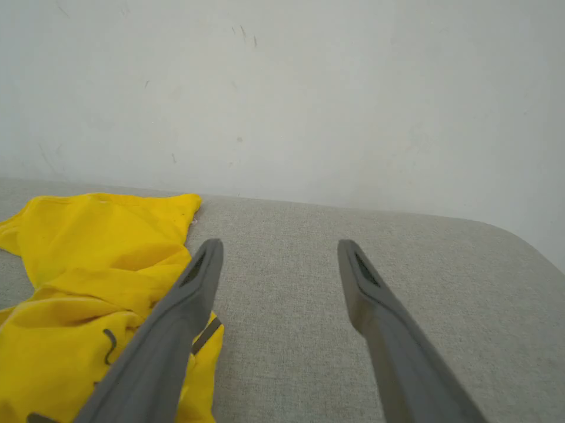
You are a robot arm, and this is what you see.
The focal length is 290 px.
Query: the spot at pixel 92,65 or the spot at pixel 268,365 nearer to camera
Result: The spot at pixel 268,365, by the look of it.
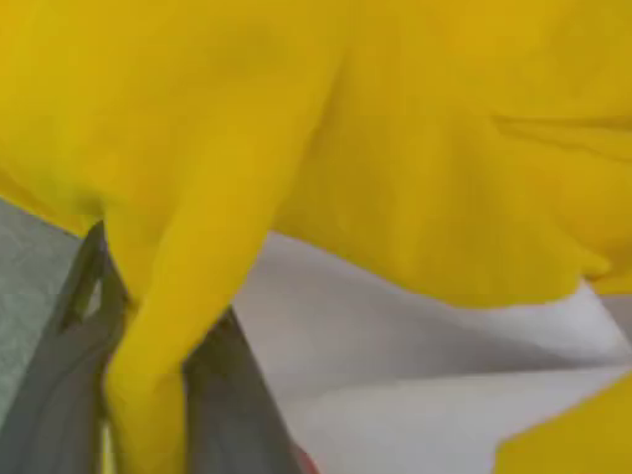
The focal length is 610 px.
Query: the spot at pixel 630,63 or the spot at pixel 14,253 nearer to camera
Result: The spot at pixel 14,253, by the look of it.
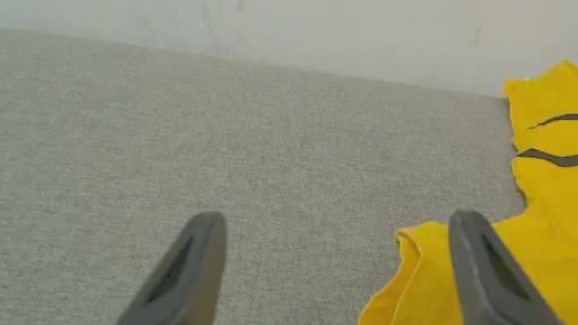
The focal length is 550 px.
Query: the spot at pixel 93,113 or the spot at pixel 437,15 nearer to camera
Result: The spot at pixel 93,113, by the look of it.
